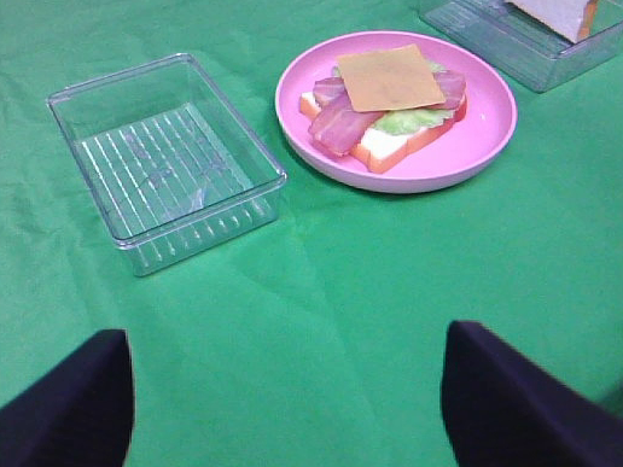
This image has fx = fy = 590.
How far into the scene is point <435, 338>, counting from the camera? 412 millimetres
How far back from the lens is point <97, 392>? 99 millimetres
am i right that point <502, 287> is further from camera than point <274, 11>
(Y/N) N
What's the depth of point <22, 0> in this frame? 687 millimetres
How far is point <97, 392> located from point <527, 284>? 395 millimetres
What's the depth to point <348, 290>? 435 millimetres
